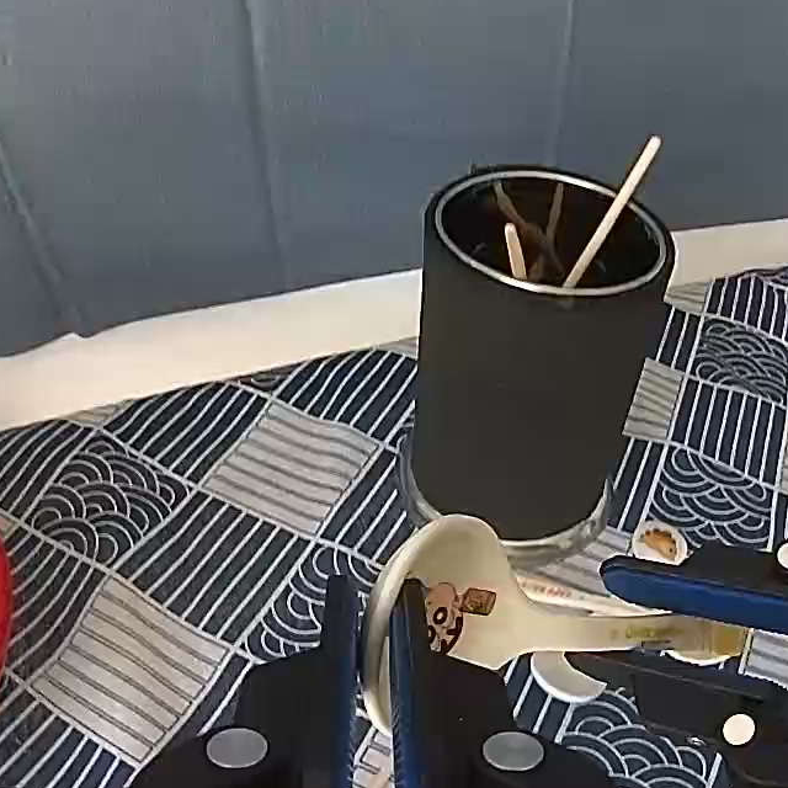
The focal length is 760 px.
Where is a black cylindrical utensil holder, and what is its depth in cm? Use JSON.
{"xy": [530, 371], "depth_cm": 29.2}
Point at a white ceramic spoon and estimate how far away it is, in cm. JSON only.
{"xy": [462, 554], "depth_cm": 13.8}
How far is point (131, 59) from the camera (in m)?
0.369
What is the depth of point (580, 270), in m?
0.334
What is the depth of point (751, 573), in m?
0.158
